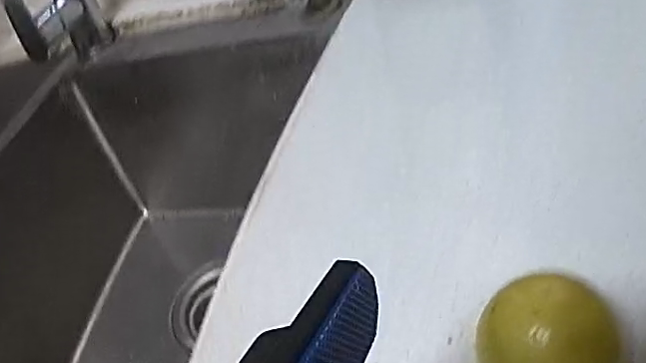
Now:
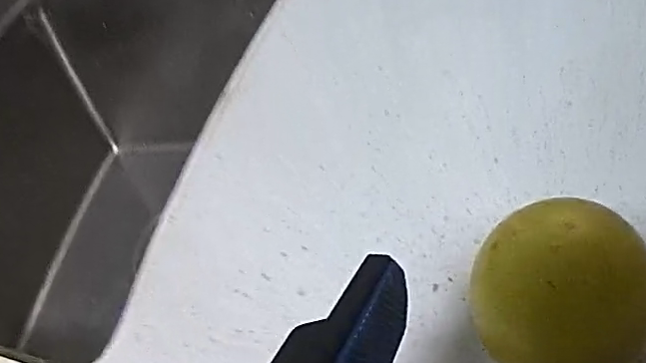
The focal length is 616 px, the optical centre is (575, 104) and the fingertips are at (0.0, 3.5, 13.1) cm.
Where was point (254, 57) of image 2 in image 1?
[285, 142]
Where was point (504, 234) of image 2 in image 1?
[507, 290]
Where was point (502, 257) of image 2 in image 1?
[503, 307]
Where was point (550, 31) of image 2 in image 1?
[545, 116]
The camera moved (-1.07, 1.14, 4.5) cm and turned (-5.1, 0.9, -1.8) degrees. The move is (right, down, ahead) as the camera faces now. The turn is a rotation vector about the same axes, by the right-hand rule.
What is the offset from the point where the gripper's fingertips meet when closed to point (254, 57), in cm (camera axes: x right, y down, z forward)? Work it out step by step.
Same point in image 1: (285, 142)
Lens distortion: too large to triangulate
Depth ≈ 27.0 cm
Right of the camera ≈ -15.7 cm
Down from the camera ≈ -2.3 cm
Offset = (right, down, depth) − fingertips = (-15.7, -2.3, 27.0) − (0.0, 3.5, 13.1) = (-15.7, -5.8, 13.9) cm
Would closing now pinch that exact spot? no
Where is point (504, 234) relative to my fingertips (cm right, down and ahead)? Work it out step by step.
Same point in image 1: (507, 290)
Lens distortion: too large to triangulate
Depth ≈ 14.2 cm
Right of the camera = (x − centre x) × depth ÷ focal length = (504 − 575) × 14.2 ÷ 616 = -1.6 cm
Down from the camera = (y − centre y) × depth ÷ focal length = (234 − 104) × 14.2 ÷ 616 = 3.0 cm
Offset = (right, down, depth) − fingertips = (-1.6, 3.0, 14.2) − (0.0, 3.5, 13.1) = (-1.6, -0.5, 1.1) cm
Would closing now pinch that exact spot? maybe
